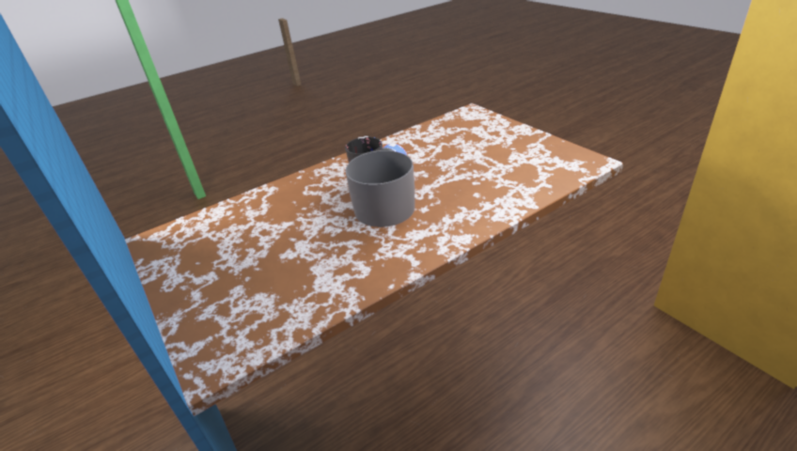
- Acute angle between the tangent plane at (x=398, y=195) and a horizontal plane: 89°
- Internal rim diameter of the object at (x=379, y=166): 16 cm
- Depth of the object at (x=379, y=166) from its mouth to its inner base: 12 cm
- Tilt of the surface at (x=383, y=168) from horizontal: 89°
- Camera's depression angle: 36°
